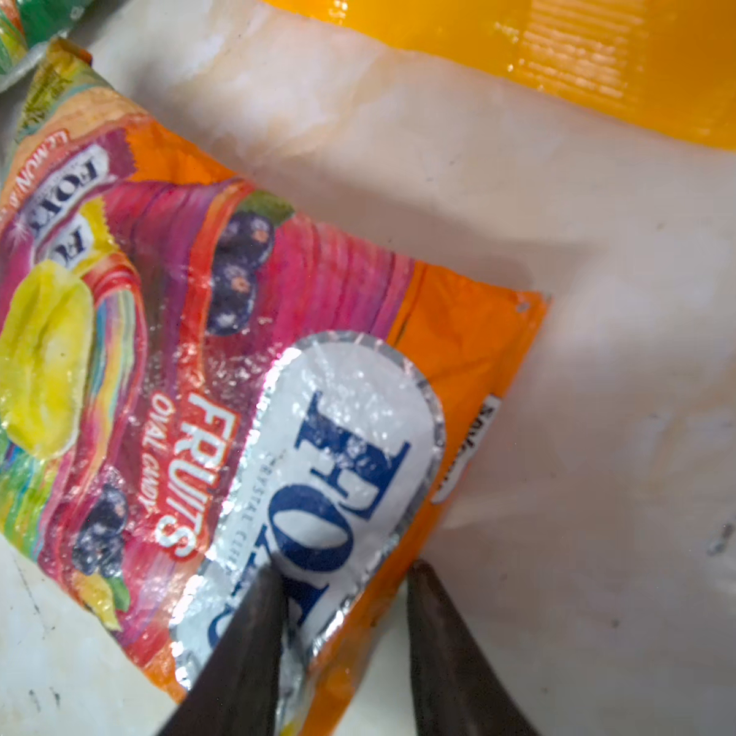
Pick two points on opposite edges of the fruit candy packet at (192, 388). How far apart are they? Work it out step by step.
Actual size ≈ 10.4 cm
Endpoints: (78, 602), (290, 207)
Size in the image = √((290 − 78)² + (602 − 207)²) = 448 px
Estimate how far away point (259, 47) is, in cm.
11.3
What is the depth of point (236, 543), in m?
0.084
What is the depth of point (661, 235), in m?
0.076
